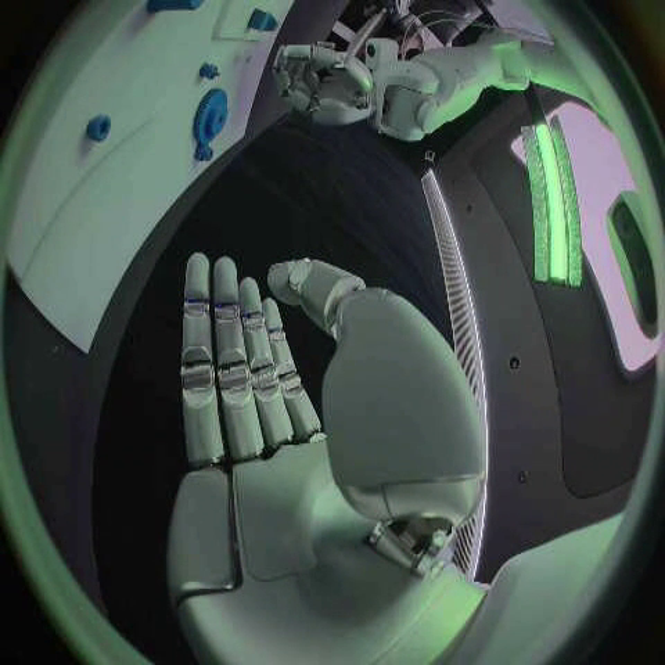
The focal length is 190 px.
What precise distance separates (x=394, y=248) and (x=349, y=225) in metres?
0.439

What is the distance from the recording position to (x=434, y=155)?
6.754ft

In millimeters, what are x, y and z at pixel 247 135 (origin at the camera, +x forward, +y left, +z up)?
(299, 176, 341)

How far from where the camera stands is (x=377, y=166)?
5.244 ft

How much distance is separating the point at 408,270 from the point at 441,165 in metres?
2.026

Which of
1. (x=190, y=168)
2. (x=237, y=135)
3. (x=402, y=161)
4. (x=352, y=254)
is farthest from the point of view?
(x=402, y=161)

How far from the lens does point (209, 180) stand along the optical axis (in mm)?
258

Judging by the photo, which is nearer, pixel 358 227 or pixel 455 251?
pixel 358 227

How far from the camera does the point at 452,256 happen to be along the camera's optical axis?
179.9 cm

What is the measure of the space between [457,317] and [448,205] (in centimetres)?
126.2

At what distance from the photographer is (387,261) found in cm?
124.3

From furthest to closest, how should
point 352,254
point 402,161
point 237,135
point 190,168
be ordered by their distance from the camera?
point 402,161 → point 352,254 → point 237,135 → point 190,168

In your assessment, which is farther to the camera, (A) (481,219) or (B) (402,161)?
(B) (402,161)

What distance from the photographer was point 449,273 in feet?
5.915

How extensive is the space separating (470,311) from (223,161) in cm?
199.2

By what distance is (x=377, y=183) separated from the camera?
148.5 cm

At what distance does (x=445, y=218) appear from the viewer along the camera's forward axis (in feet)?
6.421

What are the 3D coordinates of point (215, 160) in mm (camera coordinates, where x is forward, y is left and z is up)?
(234, 192, 233)

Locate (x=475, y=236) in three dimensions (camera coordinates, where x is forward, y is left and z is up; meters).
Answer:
(1.508, -1.551, 0.799)

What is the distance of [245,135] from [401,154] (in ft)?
9.621

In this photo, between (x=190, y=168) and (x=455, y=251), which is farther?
(x=455, y=251)

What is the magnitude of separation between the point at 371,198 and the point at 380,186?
0.297 meters

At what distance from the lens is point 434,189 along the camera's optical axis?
2.181 metres
